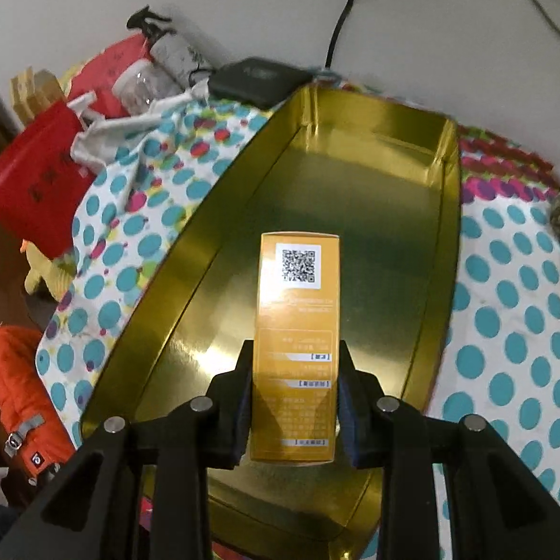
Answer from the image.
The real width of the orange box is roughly 31 mm.
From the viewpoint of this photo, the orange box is 99 mm away.
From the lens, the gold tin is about 213 mm away.
